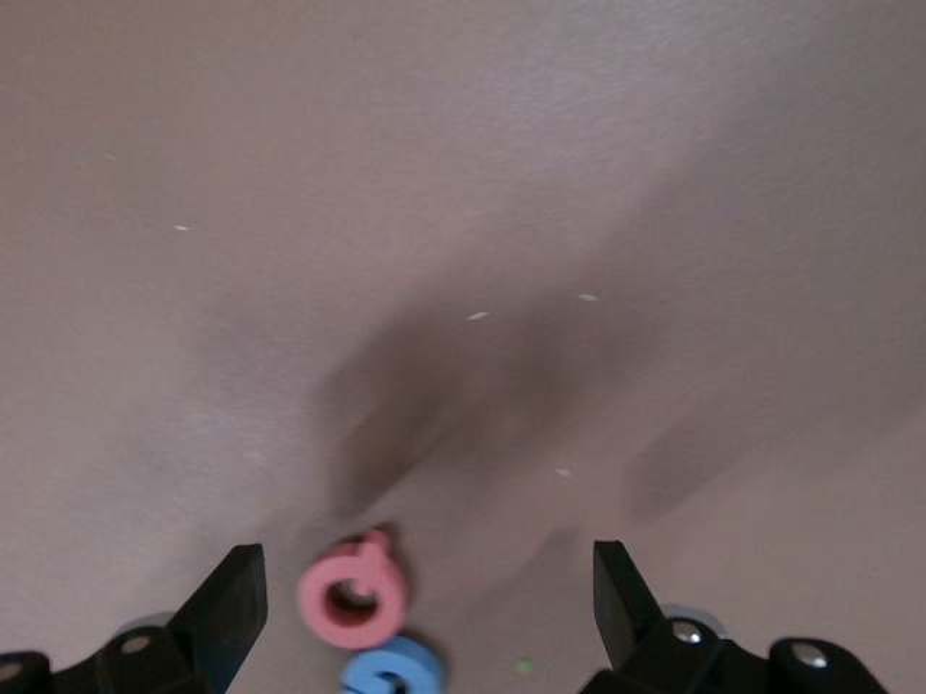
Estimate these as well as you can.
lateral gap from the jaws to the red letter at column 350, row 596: left by 2.7 centimeters
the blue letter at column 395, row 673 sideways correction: left by 1.3 centimeters
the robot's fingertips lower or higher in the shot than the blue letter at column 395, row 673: higher
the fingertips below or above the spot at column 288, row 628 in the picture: above
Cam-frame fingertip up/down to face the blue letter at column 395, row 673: down
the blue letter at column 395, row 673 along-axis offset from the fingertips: 1.6 centimeters
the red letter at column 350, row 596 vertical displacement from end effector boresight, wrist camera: down by 2.3 centimeters
